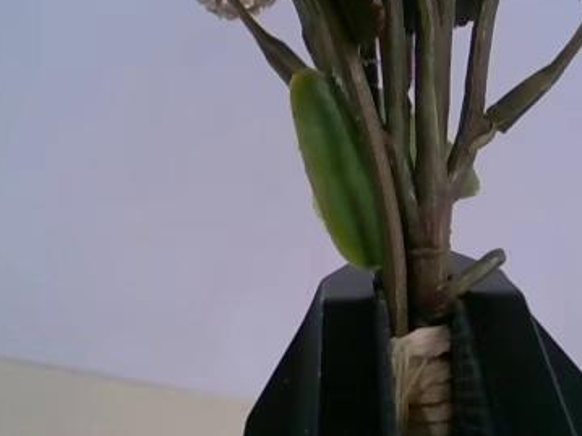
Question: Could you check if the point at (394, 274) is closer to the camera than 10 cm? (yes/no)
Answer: yes

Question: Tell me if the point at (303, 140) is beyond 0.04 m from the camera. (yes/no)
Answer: yes

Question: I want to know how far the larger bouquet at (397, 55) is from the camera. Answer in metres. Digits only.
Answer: 0.081

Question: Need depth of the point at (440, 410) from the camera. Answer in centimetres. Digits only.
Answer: 7.6

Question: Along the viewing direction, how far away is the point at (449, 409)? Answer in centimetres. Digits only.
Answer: 7.6

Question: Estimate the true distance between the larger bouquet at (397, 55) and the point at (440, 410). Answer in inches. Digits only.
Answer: 1.8

